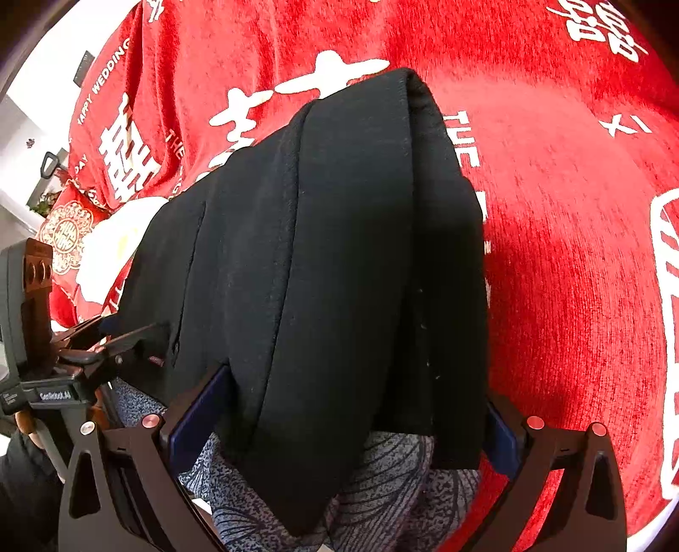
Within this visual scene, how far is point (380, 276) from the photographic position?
7.1cm

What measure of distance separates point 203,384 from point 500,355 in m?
0.118

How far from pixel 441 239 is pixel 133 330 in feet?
0.687

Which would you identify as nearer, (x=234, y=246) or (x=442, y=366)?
(x=442, y=366)

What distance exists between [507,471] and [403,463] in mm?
34

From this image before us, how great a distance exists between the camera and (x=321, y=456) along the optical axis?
0.071 metres

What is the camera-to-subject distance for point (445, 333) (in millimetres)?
73

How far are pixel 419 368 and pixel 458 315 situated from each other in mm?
19

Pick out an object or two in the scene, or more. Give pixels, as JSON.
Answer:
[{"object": "red cushion", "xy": [68, 229]}]

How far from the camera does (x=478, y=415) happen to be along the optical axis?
2.69 inches

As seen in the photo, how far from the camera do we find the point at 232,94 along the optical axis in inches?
13.18

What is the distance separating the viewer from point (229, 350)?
0.316 feet

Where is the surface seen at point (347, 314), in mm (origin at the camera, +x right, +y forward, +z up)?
(2, 72, -7)

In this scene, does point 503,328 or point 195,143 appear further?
point 195,143

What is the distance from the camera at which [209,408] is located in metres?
0.080

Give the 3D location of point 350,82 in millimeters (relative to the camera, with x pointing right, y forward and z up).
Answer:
(12, 280, 283)

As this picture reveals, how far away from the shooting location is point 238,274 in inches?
3.73

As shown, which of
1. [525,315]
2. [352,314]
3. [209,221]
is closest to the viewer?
[352,314]
